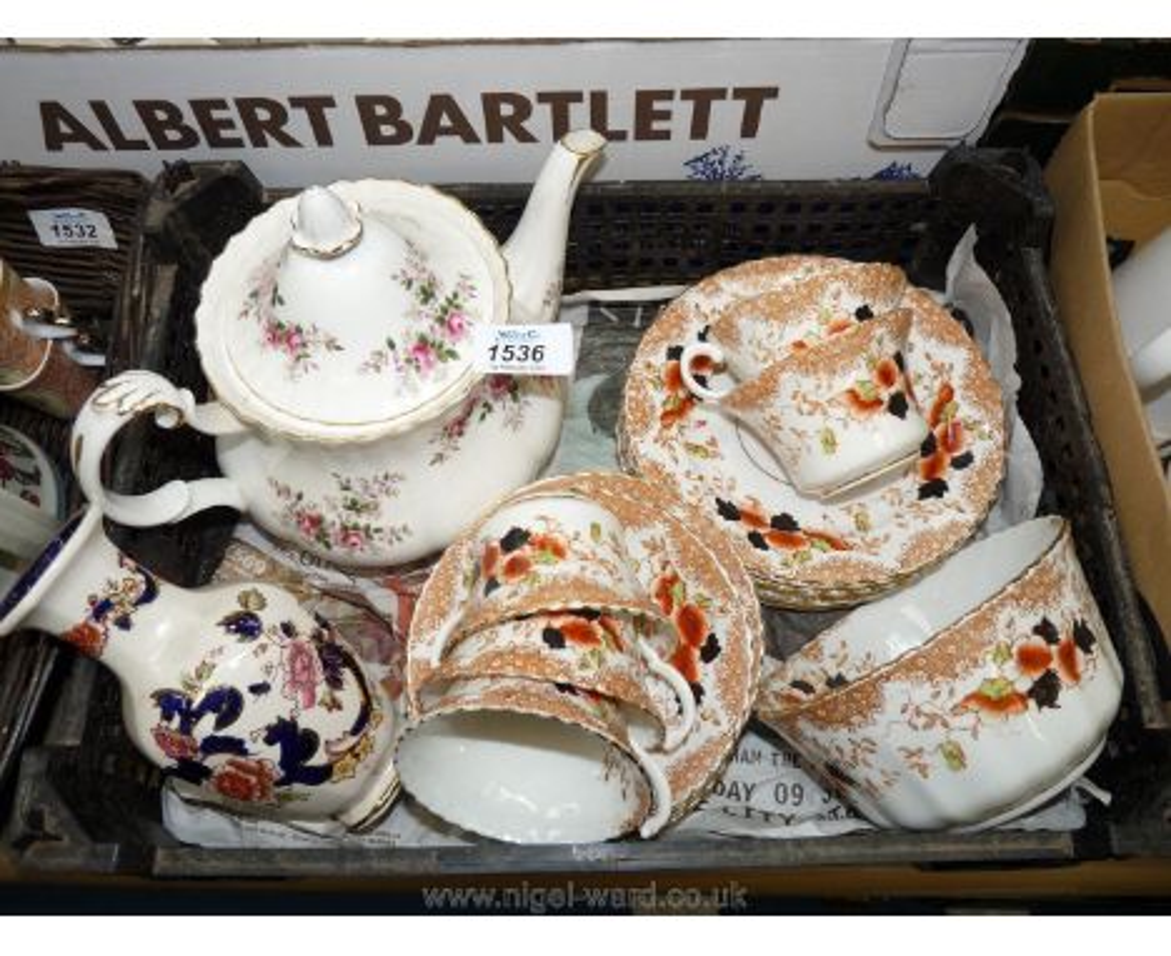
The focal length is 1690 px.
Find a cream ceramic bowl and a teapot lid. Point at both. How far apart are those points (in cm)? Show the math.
Cream ceramic bowl: at (957, 686), depth ~ 64.8 cm
Teapot lid: at (351, 311), depth ~ 62.6 cm
Difference in the image plane ~ 26.9 cm
Depth difference = 64.8 - 62.6 = 2.2 cm
Total distance = sqrt(difference in the image plane**2 + depth difference**2) = sqrt(26.9**2 + 2.2**2) = 27.0 cm
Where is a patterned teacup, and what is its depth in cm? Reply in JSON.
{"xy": [531, 764], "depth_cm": 70.4}
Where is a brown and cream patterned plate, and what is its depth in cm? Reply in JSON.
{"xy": [759, 486], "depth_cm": 77.0}
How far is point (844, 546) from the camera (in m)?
0.74
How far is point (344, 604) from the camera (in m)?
0.81
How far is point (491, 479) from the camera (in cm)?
68.8
